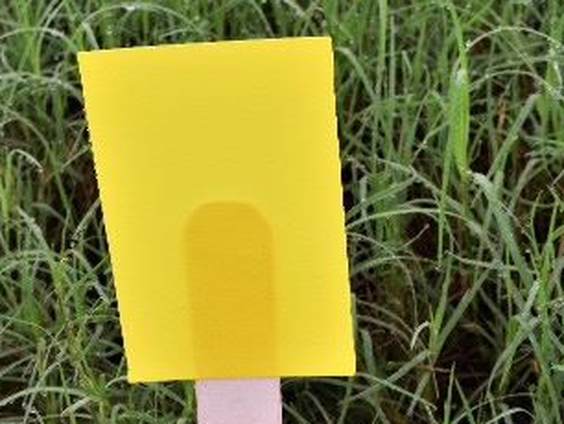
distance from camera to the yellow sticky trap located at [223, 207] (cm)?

109 cm.

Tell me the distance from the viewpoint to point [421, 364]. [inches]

50 in.

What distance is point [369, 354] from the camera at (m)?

1.26 m.

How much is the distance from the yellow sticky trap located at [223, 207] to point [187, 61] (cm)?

9 cm.

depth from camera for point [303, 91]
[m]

1.07 m.

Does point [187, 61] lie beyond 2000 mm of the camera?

No.

